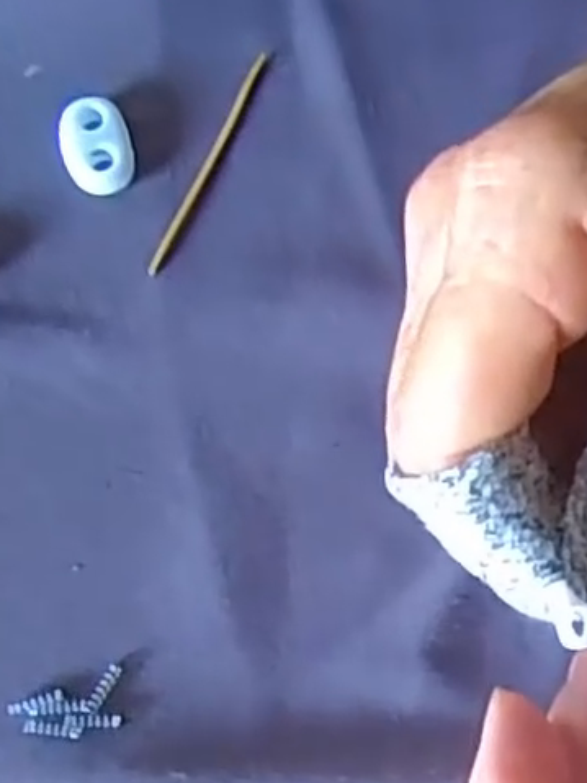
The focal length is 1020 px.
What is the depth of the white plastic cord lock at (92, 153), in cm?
23.2
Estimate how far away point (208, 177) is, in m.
0.231
